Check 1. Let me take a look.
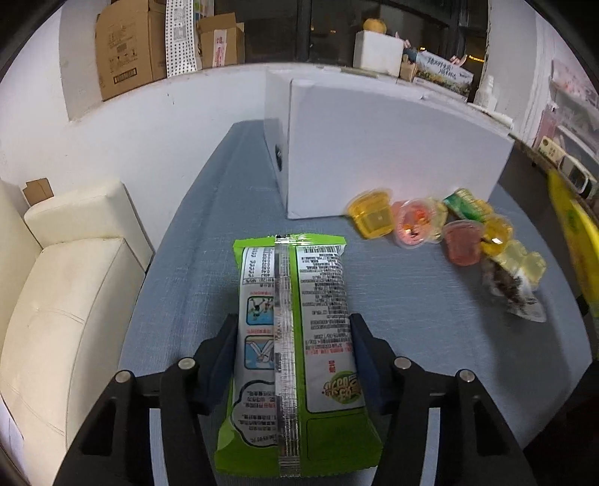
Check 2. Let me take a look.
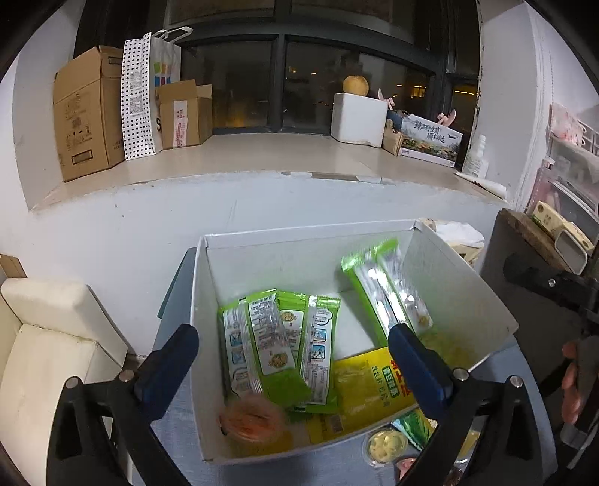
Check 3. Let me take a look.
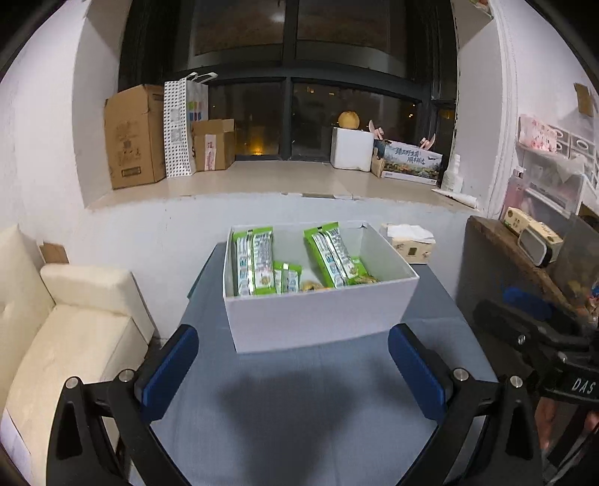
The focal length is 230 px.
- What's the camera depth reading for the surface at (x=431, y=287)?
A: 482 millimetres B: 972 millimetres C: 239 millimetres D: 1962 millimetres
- A
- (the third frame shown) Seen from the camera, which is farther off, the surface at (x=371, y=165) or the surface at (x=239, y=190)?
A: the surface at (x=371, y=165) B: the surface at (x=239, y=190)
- A
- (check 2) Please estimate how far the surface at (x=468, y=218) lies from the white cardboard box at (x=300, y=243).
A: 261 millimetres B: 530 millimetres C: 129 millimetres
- B
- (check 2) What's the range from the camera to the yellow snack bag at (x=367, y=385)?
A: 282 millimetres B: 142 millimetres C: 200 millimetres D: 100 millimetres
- C
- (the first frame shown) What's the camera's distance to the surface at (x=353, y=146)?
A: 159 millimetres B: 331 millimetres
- A
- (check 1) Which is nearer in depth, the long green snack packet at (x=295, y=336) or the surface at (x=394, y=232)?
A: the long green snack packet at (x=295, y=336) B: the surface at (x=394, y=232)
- A
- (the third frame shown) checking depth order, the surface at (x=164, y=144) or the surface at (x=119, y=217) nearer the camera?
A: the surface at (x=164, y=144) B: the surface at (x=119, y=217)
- B
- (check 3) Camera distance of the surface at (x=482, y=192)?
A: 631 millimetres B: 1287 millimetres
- A
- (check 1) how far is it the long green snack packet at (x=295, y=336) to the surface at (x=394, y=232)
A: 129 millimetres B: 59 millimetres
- A
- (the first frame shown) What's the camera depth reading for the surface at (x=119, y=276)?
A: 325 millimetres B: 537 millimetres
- B
